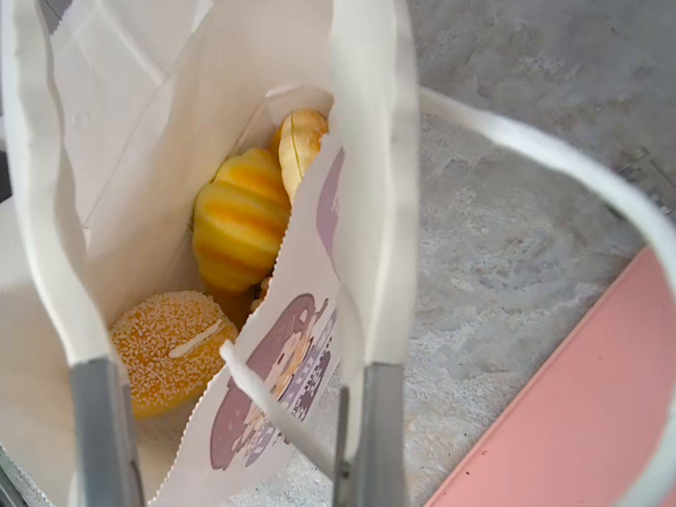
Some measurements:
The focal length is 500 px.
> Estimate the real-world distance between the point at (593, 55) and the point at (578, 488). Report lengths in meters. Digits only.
0.311
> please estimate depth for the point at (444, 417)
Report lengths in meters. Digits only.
0.386
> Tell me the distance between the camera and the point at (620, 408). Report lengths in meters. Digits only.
0.378
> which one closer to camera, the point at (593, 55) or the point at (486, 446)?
point at (486, 446)
